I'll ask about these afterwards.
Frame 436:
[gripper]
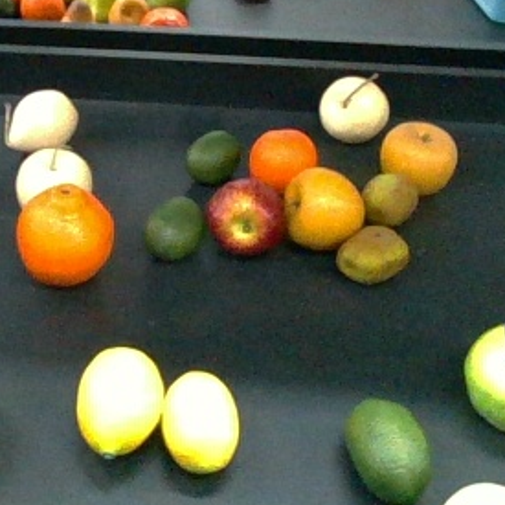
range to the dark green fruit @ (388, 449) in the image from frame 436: 20.2 inches
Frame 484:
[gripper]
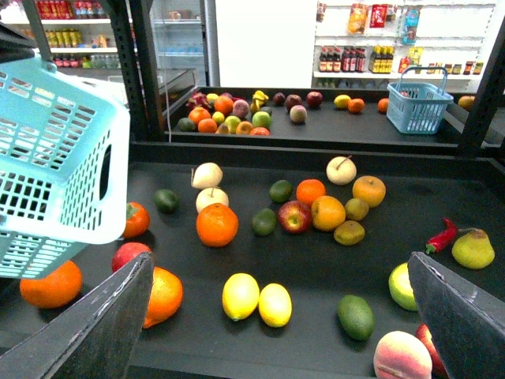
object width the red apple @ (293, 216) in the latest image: 3.1 inches
